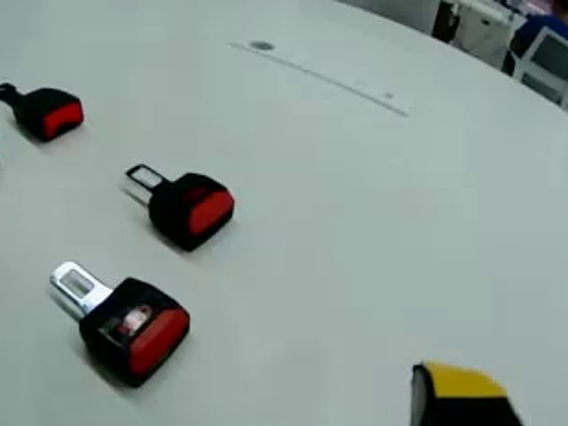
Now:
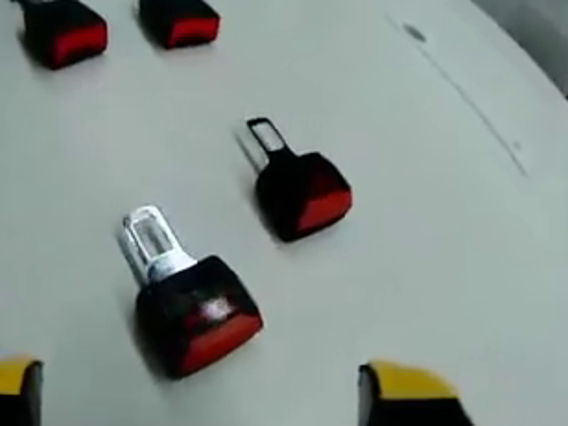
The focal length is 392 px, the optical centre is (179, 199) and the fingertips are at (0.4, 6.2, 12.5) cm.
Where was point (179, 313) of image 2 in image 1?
[113, 330]
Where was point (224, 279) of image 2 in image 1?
[143, 292]
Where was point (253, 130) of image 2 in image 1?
[133, 177]
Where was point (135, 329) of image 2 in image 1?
[87, 356]
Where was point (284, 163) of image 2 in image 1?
[164, 190]
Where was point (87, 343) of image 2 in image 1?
[50, 376]
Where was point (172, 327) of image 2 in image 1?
[113, 342]
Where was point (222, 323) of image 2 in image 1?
[148, 324]
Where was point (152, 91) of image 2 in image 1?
[44, 180]
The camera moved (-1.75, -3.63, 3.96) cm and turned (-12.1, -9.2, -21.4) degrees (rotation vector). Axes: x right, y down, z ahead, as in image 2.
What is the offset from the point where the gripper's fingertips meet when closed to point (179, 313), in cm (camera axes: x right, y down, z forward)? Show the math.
In image 1: (113, 330)
Lens distortion: small
Without the rotation = (113, 330) rotated by (12.1, 9.2, 21.4) degrees = (151, 223)
Shift in y = 223 - 313 = -90 px
Pixels from centre = 223 - 199 = 24 px
Depth = (focal length * move down - pixels from centre * move ahead) / shift = (392 * (-3.63) - 24 * 3.96) / (-90) = (-1422.96 - 95.04) / (-90) = -1518 / (-90) = 16.9 cm
Right of the camera ~ 0.0 cm
Down from the camera ~ 5.1 cm
From the fingertips = (right, down, depth) - fingertips = (0.0, 5.1, 16.9) - (0.4, 6.2, 12.5) = (-0.4, -1.1, 4.4) cm
Is that point where the fingertips would close? no
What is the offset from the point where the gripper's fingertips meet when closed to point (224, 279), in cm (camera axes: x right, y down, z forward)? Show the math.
In image 1: (143, 292)
Lens distortion: small
Without the rotation = (143, 292) rotated by (12.1, 9.2, 21.4) degrees = (190, 202)
Shift in y = 202 - 279 = -77 px
Pixels from centre = 202 - 199 = 3 px
Depth = (focal length * move down - pixels from centre * move ahead) / shift = (392 * (-3.63) - 3 * 3.96) / (-77) = (-1422.96 - 11.88) / (-77) = -1434.84 / (-77) = 18.6 cm
Right of the camera = (x - centre x) * depth / focal length = (224 - 179) * 18.6 / 392 = 2.1 cm
Down from the camera = (y - centre y) * depth / focal length = (279 - 199) * 18.6 / 392 = 3.8 cm
From the fingertips = (right, down, depth) - fingertips = (2.1, 3.8, 18.6) - (0.4, 6.2, 12.5) = (1.7, -2.4, 6.1) cm
Is that point where the fingertips would close? no
